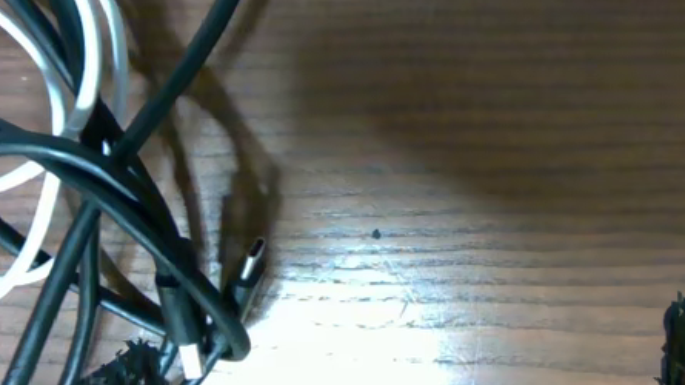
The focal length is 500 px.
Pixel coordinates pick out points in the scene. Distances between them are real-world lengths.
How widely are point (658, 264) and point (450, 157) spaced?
6.3 cm

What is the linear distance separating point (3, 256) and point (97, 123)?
0.207 ft

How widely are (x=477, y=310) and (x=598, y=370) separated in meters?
0.039

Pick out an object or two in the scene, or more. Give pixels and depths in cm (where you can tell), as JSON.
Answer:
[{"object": "small plug", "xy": [250, 265], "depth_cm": 13.4}, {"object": "cables", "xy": [94, 168]}]

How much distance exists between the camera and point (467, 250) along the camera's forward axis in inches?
5.13

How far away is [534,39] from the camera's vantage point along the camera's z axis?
11.8 centimetres

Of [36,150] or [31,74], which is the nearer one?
[36,150]

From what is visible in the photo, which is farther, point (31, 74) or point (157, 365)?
point (31, 74)

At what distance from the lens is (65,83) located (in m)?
0.119

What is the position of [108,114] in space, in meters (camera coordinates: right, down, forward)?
(-0.051, -0.017, 0.115)

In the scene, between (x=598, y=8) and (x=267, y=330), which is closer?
(x=598, y=8)

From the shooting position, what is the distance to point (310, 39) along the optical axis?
12.5cm

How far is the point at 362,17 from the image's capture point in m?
0.123

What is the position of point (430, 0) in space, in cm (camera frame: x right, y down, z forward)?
(2.2, -4.6, 12.0)

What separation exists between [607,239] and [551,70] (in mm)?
47

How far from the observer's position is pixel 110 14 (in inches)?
4.77

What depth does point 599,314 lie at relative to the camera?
0.129 metres

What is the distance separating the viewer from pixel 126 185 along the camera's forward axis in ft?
0.344
